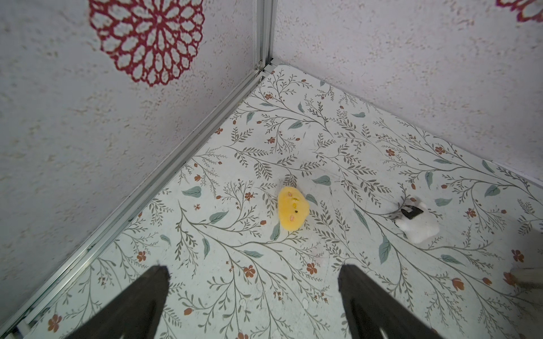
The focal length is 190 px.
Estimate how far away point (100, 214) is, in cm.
33.9
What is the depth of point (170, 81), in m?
0.33
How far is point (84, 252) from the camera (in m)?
0.33
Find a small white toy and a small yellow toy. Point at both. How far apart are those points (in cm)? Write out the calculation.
Small white toy: at (417, 223), depth ≈ 27.4 cm
Small yellow toy: at (293, 204), depth ≈ 28.4 cm
Offset in the image plane ≈ 18.1 cm
Depth offset = 28.4 − 27.4 = 1.0 cm
Distance = √(offset in the image plane² + depth offset²) = √(18.1² + 1.0²) = 18.1 cm
